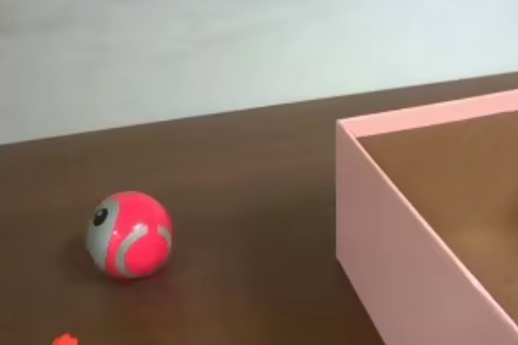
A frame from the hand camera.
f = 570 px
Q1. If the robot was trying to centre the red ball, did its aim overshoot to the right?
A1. yes

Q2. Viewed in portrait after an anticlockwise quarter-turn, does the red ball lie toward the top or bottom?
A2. bottom

